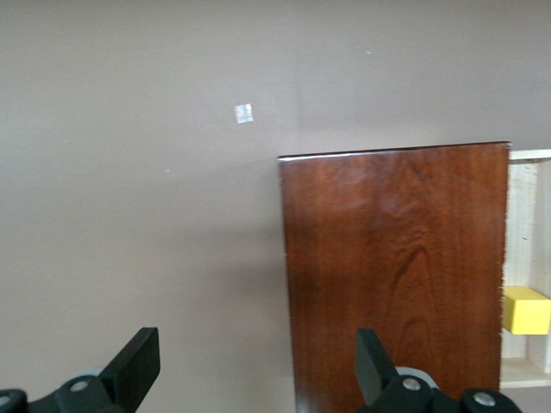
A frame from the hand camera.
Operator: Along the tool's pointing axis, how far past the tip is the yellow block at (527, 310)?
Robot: 26.5 cm
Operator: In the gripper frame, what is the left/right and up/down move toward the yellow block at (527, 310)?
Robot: right 33.8 cm, then down 9.3 cm
